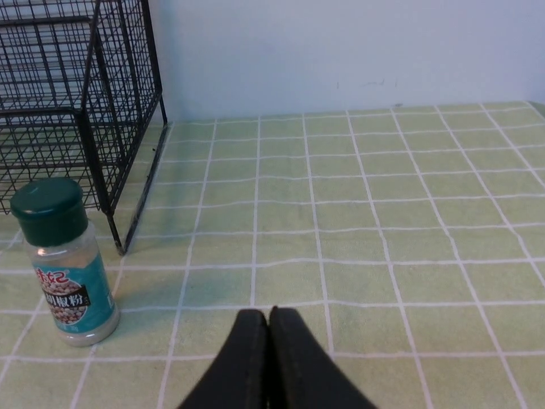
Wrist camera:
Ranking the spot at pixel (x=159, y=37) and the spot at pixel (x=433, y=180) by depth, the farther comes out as the spot at pixel (x=159, y=37).
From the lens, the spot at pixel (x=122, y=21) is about 448 millimeters away.
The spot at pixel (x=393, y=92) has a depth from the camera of 592 millimeters.
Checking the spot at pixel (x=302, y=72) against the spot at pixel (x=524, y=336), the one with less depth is the spot at pixel (x=524, y=336).
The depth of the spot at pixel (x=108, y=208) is 364 millimeters.
